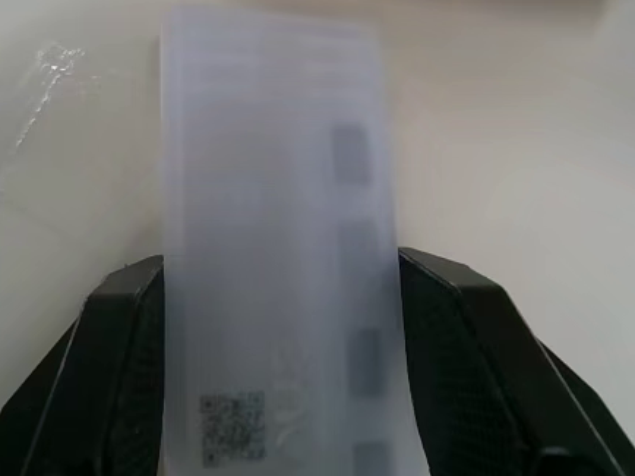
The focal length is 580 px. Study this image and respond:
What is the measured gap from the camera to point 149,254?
9.0 cm

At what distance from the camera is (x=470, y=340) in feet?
0.231

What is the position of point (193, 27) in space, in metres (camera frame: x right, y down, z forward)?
(-0.022, -0.037, 0.099)

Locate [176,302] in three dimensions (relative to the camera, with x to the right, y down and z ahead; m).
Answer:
(-0.022, 0.010, 0.087)

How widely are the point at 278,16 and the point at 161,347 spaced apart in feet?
0.194

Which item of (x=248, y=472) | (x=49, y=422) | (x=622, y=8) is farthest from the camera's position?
(x=622, y=8)

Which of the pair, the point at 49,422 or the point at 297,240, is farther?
the point at 297,240

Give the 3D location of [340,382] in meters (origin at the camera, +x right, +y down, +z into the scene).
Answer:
(0.003, 0.022, 0.090)

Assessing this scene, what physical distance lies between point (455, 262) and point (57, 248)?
6.3 cm

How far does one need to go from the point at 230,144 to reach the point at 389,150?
26mm

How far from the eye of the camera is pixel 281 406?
0.285 feet

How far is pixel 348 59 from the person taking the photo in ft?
0.340

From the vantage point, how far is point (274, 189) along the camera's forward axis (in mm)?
94

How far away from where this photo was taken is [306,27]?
103mm

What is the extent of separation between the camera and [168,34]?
0.098m

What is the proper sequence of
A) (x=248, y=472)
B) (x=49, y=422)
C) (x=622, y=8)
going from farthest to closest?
(x=622, y=8), (x=248, y=472), (x=49, y=422)

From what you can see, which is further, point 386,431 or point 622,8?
point 622,8

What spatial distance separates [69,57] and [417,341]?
75 mm

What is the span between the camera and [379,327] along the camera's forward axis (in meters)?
0.093

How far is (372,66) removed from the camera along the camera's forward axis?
0.103 metres

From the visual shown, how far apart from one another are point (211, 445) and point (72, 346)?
0.028 m

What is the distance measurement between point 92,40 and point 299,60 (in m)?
0.037
